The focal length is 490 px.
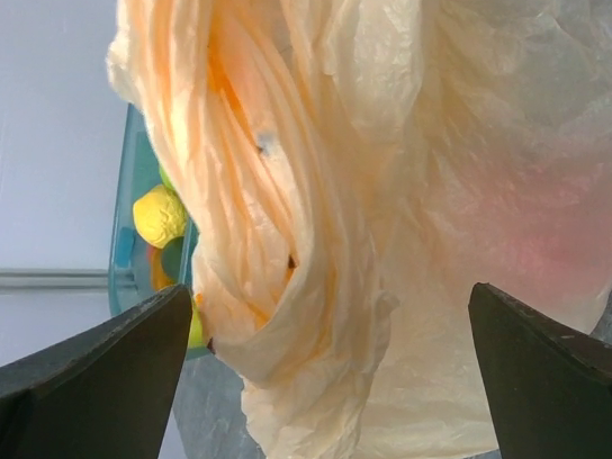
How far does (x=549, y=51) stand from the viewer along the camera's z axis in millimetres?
151

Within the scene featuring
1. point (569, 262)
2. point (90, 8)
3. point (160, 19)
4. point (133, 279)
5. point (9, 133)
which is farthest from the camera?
point (133, 279)

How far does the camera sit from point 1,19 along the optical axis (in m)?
0.585

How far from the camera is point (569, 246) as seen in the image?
0.180m

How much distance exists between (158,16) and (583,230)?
6.28 inches

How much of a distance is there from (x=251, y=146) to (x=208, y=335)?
0.056 m

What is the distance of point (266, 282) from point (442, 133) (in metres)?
0.090

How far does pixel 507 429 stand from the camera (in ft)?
0.380

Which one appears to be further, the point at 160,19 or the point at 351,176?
the point at 351,176

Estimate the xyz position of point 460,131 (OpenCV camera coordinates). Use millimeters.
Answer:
(56, -35, 172)

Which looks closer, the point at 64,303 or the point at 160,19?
the point at 160,19

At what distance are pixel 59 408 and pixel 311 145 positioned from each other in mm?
82

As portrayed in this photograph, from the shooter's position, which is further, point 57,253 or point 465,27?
point 57,253

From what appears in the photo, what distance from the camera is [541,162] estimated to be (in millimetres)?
167

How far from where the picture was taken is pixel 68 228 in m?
0.805

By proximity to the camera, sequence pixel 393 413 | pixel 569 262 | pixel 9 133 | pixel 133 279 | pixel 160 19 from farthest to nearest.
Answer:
pixel 133 279, pixel 9 133, pixel 393 413, pixel 569 262, pixel 160 19

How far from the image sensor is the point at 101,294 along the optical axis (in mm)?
873

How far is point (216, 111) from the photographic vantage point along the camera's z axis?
0.408 feet

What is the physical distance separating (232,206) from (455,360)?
0.452ft

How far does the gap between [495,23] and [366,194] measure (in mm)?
70

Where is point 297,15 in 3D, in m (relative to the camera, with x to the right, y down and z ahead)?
(-0.002, -0.059, 0.134)

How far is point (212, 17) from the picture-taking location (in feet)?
0.408

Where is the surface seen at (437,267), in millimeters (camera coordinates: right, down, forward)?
(52, 15, 191)
